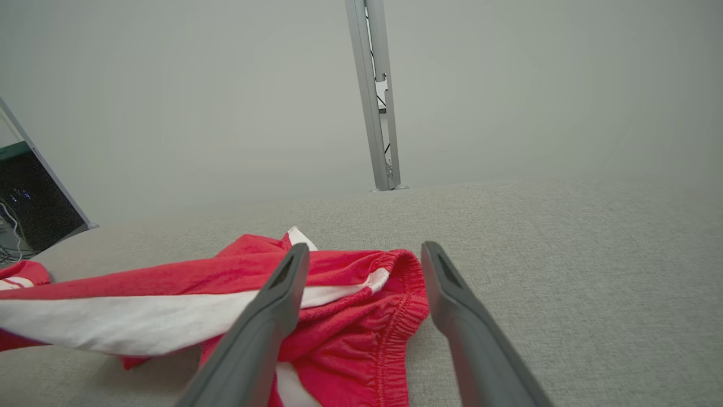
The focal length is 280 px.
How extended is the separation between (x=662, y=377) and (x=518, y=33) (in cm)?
61.0

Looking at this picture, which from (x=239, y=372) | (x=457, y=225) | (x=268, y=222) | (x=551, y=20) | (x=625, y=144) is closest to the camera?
(x=239, y=372)

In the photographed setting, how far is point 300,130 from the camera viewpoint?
0.680 m

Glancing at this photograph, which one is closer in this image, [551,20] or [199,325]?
[199,325]

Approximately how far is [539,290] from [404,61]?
1.770 feet

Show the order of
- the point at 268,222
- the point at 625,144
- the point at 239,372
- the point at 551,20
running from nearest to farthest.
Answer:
the point at 239,372
the point at 268,222
the point at 551,20
the point at 625,144

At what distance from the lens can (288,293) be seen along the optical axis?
0.278 feet

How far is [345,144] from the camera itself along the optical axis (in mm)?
687

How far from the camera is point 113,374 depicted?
213mm

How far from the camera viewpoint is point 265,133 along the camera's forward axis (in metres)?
0.695

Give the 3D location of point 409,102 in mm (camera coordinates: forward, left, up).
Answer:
(626, -109, 274)

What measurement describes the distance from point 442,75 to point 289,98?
34.1cm

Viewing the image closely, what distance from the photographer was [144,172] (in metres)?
0.790

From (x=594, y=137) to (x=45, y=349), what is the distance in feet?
3.093

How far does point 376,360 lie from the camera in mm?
166

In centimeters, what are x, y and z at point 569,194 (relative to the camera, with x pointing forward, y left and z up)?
(33.4, -25.2, 3.7)

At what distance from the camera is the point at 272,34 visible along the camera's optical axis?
1.903ft

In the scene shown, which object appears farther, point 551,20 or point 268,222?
point 551,20

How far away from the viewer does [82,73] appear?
2.162 ft

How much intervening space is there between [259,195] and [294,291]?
756mm

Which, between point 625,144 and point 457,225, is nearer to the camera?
point 457,225

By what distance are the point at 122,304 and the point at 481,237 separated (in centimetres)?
28.6

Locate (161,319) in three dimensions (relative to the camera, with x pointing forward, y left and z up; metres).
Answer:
(0.147, 0.106, -0.050)
